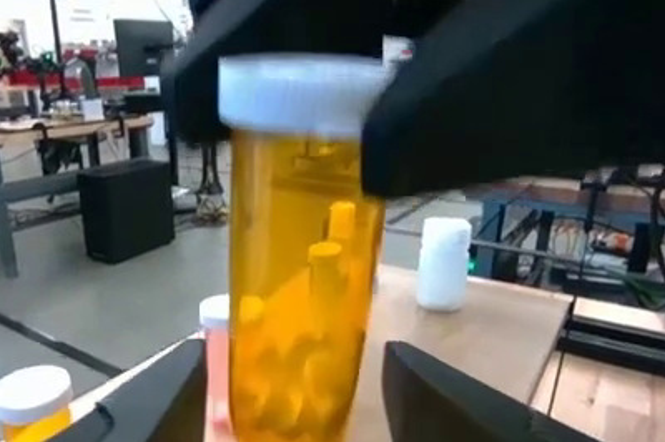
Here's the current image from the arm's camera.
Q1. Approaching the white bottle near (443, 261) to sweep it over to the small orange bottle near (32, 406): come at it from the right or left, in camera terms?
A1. right

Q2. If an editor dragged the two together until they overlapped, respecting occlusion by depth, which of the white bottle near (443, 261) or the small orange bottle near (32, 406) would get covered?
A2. the white bottle

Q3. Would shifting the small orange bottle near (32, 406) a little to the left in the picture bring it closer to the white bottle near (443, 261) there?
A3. no

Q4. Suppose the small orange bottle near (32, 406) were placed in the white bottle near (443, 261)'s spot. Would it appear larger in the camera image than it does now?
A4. no

